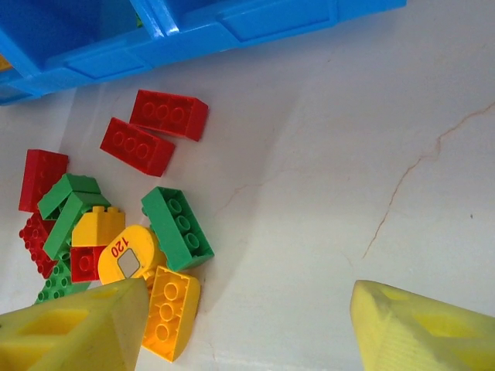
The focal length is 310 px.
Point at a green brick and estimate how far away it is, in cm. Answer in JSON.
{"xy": [184, 245], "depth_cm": 21.6}
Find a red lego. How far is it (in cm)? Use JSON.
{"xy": [168, 114], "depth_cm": 25.0}
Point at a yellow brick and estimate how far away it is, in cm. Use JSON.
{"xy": [98, 226], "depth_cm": 25.6}
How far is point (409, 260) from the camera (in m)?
0.185
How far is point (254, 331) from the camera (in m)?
0.220
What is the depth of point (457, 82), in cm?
18.5
